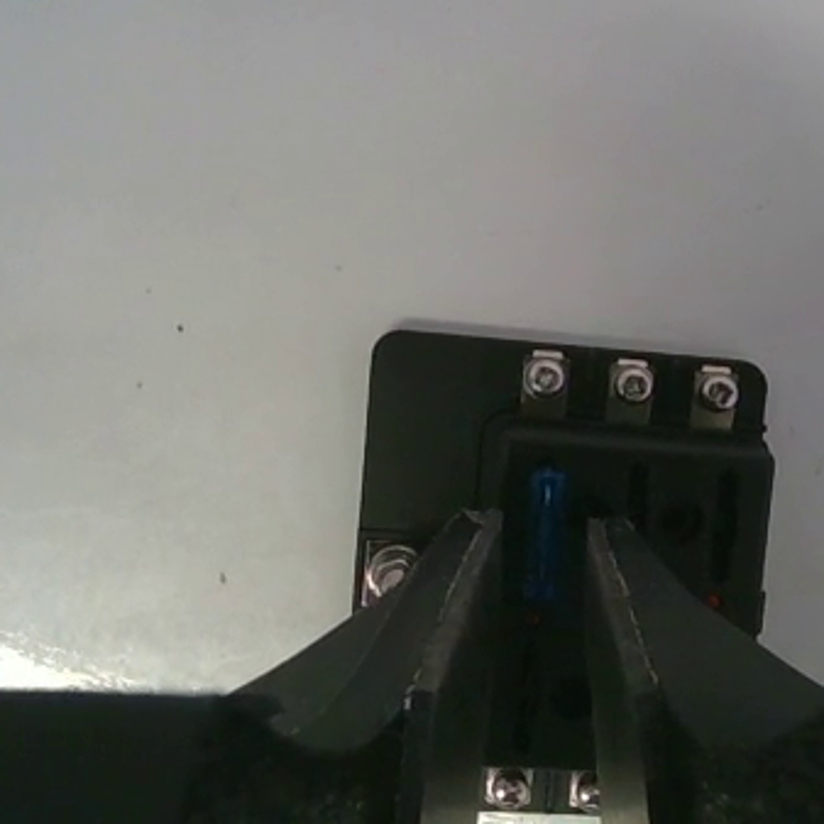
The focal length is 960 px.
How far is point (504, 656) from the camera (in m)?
0.163
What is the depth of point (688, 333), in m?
0.177
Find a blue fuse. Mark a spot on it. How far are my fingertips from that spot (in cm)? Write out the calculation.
Where the fingertips would meet: at (522, 536), depth ≈ 14.9 cm
Blue fuse: at (548, 485), depth ≈ 15.9 cm
Forward = object depth − fingertip depth = 15.9 − 14.9 = 1.0 cm
Right of the fingertips ≈ 0.4 cm
Down from the fingertips ≈ -0.7 cm
Distance = √(forward² + right² + down²) = √(1.0² + 0.4² + (-0.7)²) = 1.3 cm
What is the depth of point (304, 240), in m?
0.170
